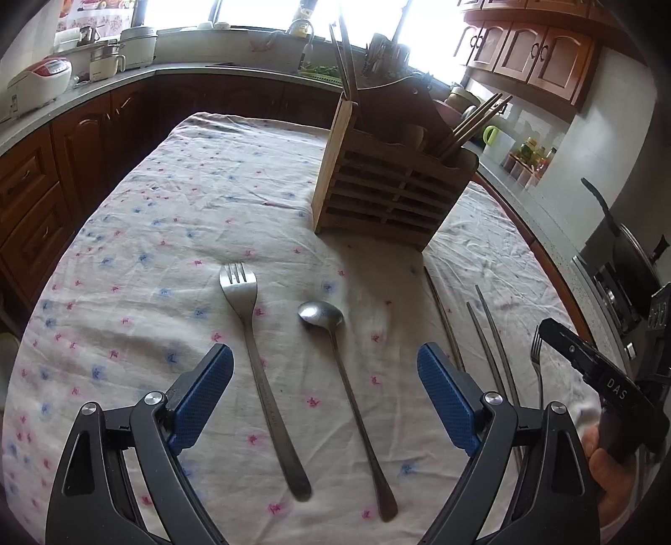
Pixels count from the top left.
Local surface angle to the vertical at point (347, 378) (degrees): 90
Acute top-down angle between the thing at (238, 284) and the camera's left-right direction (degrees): 69
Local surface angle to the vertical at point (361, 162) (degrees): 1
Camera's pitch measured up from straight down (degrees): 46
